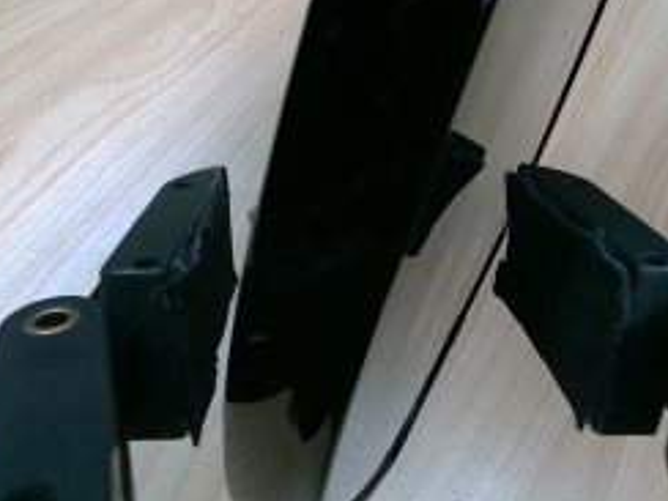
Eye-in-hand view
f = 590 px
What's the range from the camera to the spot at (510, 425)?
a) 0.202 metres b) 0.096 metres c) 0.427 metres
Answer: a
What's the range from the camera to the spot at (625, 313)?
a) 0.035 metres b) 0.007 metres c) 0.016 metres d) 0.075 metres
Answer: d
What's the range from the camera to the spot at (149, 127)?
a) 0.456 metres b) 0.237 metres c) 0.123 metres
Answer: b
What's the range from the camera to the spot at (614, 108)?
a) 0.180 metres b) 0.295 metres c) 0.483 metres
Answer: b
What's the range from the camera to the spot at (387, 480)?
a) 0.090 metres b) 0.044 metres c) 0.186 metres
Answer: c
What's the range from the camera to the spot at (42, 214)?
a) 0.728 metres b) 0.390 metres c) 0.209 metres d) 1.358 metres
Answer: c
